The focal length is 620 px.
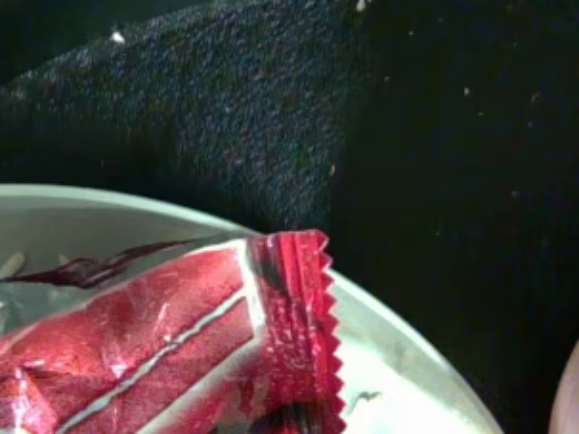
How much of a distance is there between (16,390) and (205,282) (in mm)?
34

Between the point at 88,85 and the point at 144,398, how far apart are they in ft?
0.181

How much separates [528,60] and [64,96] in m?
0.084

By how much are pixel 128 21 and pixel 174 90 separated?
14 mm

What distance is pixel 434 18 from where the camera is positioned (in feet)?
0.384

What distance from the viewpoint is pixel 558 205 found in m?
0.126

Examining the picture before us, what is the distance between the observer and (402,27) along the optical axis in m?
0.116

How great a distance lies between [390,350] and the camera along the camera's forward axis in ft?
0.351

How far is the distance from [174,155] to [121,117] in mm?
12

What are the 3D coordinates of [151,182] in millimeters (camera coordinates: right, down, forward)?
(-25, -6, 112)

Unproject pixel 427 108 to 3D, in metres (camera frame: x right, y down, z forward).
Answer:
(0.025, -0.020, 0.119)

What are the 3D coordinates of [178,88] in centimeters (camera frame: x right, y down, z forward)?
(-2.0, -2.3, 11.1)

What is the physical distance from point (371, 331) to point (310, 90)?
4.4 centimetres

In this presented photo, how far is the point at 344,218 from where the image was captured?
0.120 meters

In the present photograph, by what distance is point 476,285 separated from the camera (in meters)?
0.126

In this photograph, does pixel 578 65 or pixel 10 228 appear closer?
pixel 10 228

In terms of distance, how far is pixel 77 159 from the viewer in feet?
0.359

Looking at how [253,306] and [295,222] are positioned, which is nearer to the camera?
[253,306]

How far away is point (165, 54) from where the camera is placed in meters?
0.110

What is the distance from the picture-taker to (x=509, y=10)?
0.391ft
